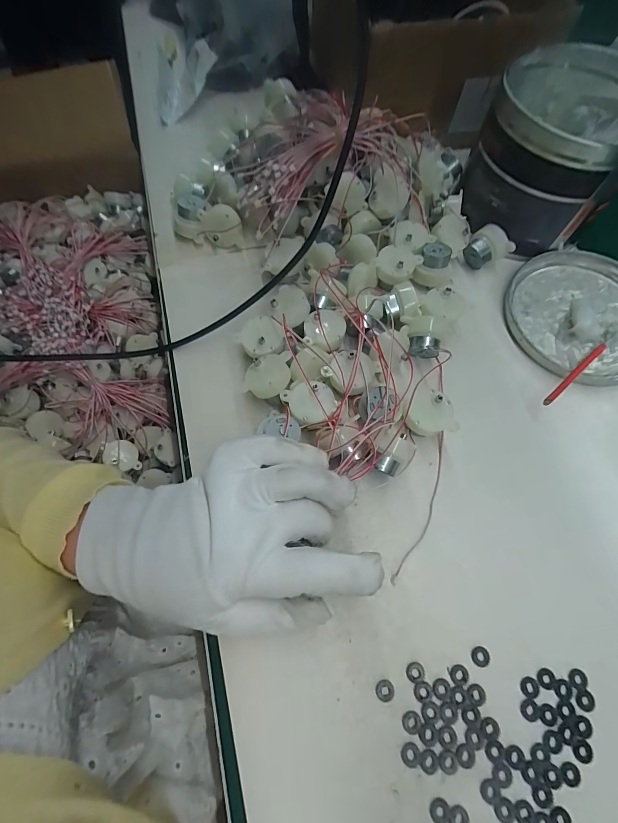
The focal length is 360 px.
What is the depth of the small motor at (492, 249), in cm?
32.1
